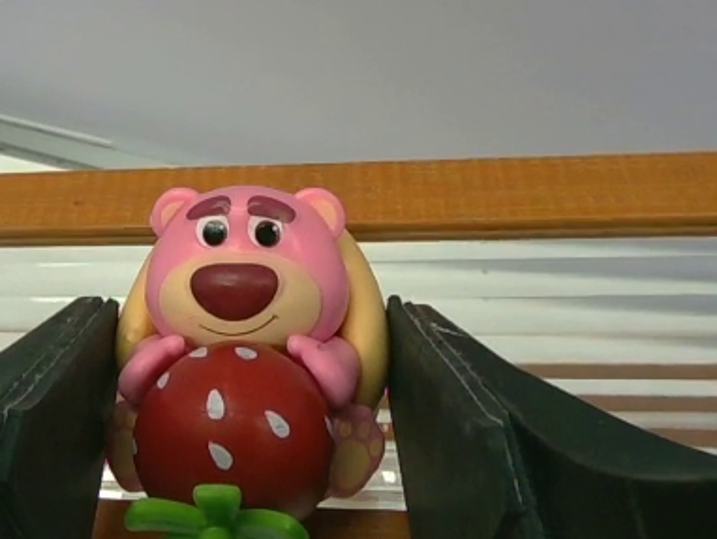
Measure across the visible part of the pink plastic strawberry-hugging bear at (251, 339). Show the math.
Physical span ≈ 4.7 cm
Edges: (119, 335), (387, 344)
Span in the image = sqrt((387 - 119)^2 + (344 - 335)^2) = 268 px
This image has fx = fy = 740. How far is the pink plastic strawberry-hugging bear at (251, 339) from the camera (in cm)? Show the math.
Depth = focal length * physical span / span in the image = 740 * 4.7 / 268 = 13.0 cm
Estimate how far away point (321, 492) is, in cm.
11.0
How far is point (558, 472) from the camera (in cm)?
6.2
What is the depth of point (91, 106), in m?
0.59
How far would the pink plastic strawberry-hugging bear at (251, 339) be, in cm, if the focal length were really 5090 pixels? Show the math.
Depth = focal length * physical span / span in the image = 5090 * 4.7 / 268 = 89.3 cm
